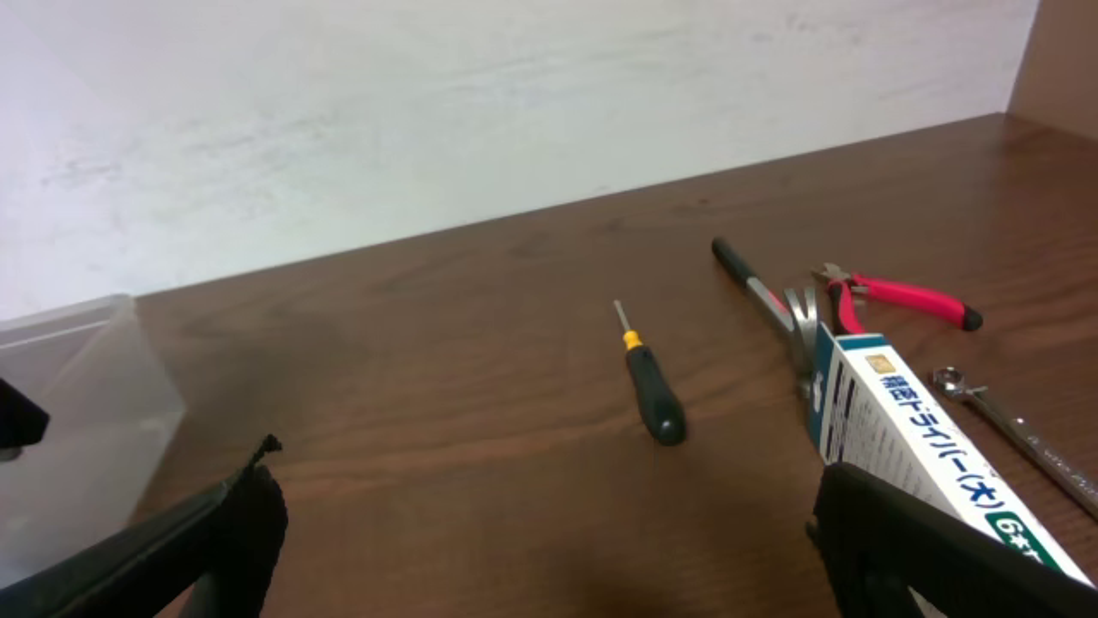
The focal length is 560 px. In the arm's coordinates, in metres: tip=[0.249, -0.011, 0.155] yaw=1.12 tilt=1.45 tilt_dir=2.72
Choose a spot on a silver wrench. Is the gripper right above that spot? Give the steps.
Silver wrench: at (1013, 426)
Where the gripper would land: below the image
Error right in the image ≈ 0.202 m
Error up in the image ≈ 0.140 m
Image right, in the arm's axes = (cos(yaw), sin(yaw)) = (cos(1.12), sin(1.12)) = (0.436, 0.900)
Image up, in the arm's axes = (-sin(yaw), cos(yaw)) = (-0.900, 0.436)
Move = error right × image right + error up × image up = 0.202 × (0.436, 0.900) + 0.140 × (-0.900, 0.436) = (-0.038, 0.243) m
Goal = tip + move = (0.249, -0.011) + (-0.038, 0.243) = (0.211, 0.232) m
Distance to move = √((-0.038)² + 0.243²) = 0.246 m
Lined up (within 0.02 m)? 0.246 ≥ 0.02, so no
